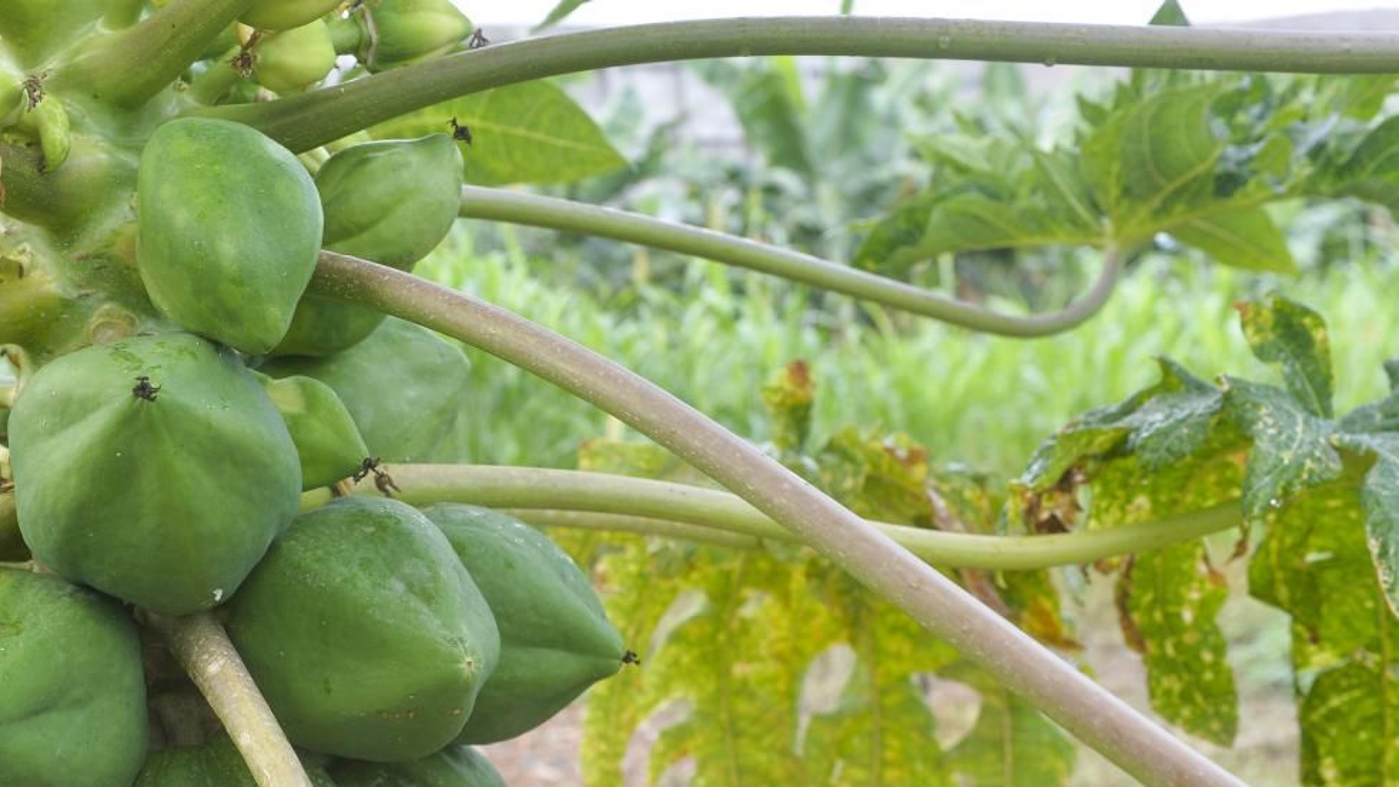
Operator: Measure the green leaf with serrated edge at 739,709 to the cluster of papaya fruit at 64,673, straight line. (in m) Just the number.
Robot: 0.66
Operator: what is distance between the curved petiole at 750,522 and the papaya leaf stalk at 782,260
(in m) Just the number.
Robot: 0.19
